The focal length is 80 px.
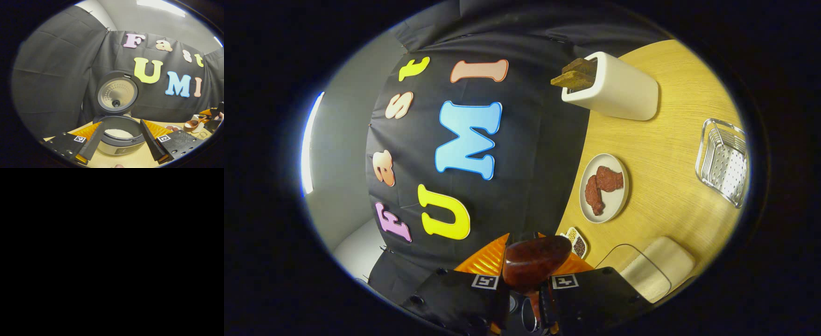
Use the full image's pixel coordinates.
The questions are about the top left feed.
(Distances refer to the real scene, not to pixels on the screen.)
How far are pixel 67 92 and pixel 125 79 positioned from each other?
2.118 feet

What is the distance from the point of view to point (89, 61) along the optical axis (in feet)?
3.064

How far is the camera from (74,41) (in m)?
0.643

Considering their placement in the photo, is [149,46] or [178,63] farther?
[149,46]

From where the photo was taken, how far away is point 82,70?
2.775 ft

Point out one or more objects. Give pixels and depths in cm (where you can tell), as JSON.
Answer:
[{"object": "black cloth wall", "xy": [61, 77], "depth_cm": 61.2}, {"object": "long bright light", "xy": [159, 5]}, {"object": "plain grey wall", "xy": [159, 21]}]

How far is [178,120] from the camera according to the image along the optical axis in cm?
56.9

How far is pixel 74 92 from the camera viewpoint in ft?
2.533

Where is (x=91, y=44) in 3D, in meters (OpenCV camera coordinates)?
(-0.312, -0.623, 0.889)

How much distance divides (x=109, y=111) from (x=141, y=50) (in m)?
0.964

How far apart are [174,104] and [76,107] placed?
3.939 ft

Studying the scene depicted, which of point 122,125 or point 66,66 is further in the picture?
point 66,66

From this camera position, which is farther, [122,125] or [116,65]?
[116,65]

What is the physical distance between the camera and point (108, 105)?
1.352 ft

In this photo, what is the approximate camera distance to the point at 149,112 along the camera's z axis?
752mm

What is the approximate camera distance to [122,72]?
1.112 feet

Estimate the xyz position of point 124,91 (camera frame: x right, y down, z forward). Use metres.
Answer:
(0.071, 0.048, 0.411)

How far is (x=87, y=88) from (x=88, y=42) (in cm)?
72.5
